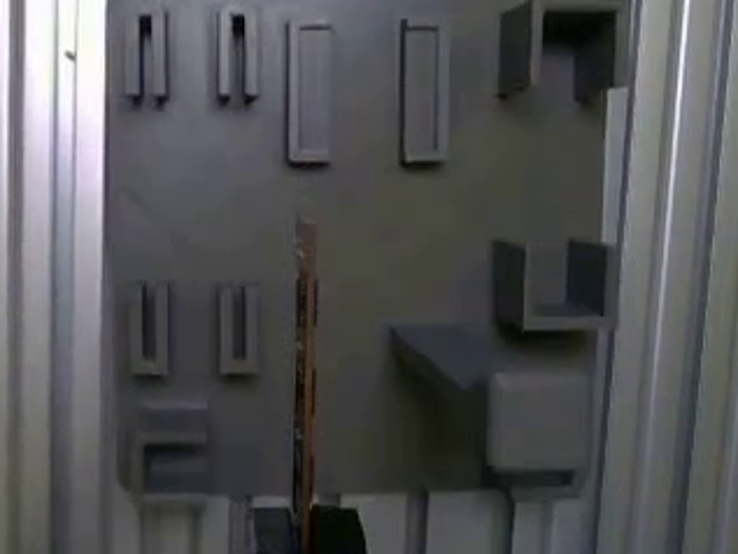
<question>Estimate the camera's range to point column 12, row 445. I need it in inches. A rough figure will do.</question>
<answer>15 in</answer>
<question>What is the depth value of point column 427, row 22 (inches)? A rough figure will do.</question>
<answer>15 in</answer>
<question>I'd like the distance from the camera to point column 615, row 478. I need it in inches. A rough figure will do.</question>
<answer>17 in</answer>
<question>If I'm looking through this camera, how far away is point column 534, row 94 (inches)? A rough figure will do.</question>
<answer>16 in</answer>
<question>Depth to point column 450, row 268, please. I need it in inches. A rough figure will do.</question>
<answer>16 in</answer>
<question>What's the distance from my viewpoint to point column 732, row 389 (inches)? A rough figure will do.</question>
<answer>17 in</answer>
